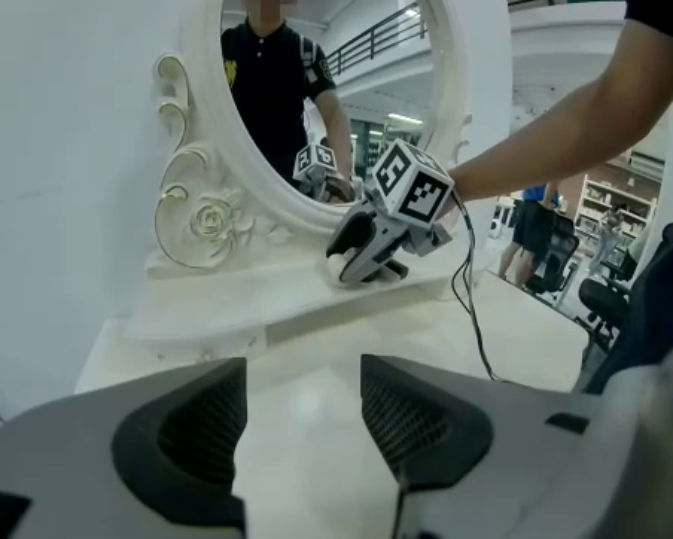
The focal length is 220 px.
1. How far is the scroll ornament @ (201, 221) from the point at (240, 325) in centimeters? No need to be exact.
16
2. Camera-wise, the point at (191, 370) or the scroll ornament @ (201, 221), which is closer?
point at (191, 370)
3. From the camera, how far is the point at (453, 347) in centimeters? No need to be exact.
39
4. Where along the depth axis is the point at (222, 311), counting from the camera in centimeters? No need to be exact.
27
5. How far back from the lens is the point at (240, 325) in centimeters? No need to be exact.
26
